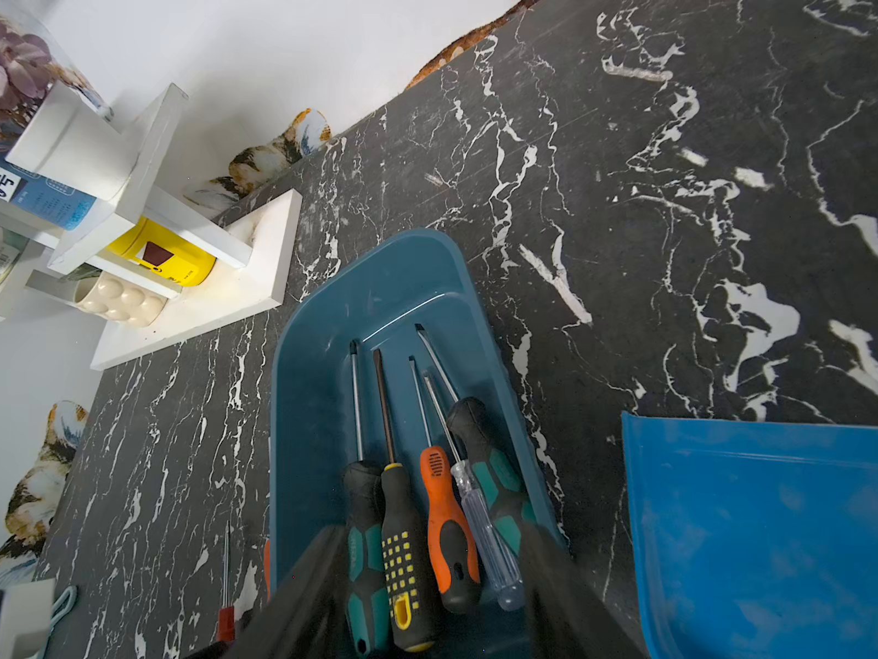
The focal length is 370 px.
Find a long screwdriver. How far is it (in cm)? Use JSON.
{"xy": [451, 543], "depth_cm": 20.7}
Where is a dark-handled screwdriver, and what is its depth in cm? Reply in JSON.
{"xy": [360, 495], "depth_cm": 25.4}
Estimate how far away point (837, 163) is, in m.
0.199
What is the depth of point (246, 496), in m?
0.354
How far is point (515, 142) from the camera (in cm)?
32.9
